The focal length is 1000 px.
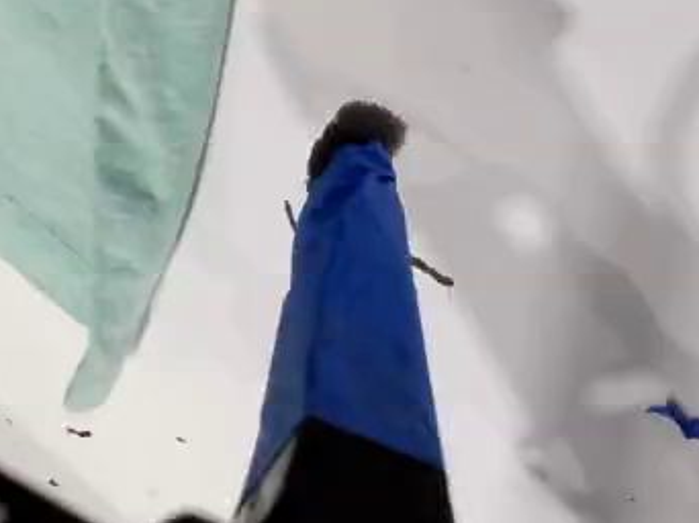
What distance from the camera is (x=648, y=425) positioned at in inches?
9.49

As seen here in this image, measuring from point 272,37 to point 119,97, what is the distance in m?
0.06

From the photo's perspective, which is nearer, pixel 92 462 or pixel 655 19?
pixel 655 19

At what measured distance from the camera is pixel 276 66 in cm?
25.5

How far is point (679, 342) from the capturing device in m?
0.23

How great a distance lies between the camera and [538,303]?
0.804 ft

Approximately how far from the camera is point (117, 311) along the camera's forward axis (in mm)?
328

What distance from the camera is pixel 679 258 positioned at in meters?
0.22

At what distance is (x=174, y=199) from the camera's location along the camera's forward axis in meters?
0.30

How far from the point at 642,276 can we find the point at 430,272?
55 millimetres

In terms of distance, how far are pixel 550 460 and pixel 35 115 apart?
0.18 metres

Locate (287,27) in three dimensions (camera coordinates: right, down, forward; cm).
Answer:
(-1.6, -5.8, 24.6)

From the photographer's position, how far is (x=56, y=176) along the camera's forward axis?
1.038 ft

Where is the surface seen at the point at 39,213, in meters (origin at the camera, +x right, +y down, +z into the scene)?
(-0.102, -0.016, 0.327)

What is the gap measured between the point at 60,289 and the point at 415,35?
16.9 cm

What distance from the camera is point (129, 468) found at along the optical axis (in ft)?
1.18

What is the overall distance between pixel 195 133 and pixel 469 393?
0.10 m

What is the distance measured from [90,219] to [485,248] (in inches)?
5.37

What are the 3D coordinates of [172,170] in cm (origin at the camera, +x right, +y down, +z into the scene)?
(-5.2, -2.7, 29.3)

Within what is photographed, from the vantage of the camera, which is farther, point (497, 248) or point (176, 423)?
point (176, 423)
